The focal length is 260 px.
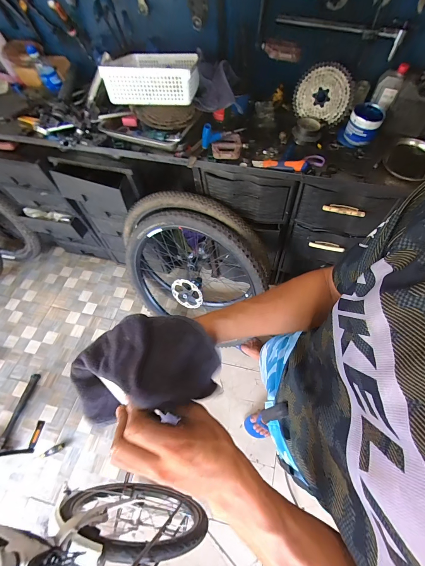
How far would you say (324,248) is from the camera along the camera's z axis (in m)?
1.029

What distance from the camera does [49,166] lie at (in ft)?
3.626

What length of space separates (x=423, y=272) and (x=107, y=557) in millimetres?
991

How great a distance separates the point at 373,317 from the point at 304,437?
0.224 metres

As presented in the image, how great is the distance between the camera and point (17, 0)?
0.914m

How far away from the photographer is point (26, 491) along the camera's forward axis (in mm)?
1258

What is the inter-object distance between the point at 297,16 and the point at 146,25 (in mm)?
511

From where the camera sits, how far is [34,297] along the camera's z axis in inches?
66.92

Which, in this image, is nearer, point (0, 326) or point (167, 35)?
point (167, 35)

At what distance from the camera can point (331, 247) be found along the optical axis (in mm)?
1015

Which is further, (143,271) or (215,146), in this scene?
(143,271)

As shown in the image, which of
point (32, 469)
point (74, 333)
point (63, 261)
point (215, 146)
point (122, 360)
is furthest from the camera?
point (63, 261)

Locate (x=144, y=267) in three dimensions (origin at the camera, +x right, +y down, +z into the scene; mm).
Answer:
(-324, -86, 1345)

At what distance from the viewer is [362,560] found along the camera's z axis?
0.782 ft

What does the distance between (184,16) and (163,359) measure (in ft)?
3.601

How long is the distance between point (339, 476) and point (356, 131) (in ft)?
3.088

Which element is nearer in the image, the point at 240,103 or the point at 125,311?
the point at 240,103

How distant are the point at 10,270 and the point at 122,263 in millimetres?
692

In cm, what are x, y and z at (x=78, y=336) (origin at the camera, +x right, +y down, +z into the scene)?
(-72.5, 28.2, 156.0)

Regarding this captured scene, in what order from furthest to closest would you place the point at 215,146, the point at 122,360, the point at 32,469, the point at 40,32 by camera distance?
the point at 32,469 → the point at 40,32 → the point at 215,146 → the point at 122,360

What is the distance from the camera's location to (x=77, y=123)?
0.828 metres

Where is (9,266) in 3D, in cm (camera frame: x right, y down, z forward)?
(-124.7, -12.0, 177.2)

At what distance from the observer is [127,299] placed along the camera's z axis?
5.385 feet
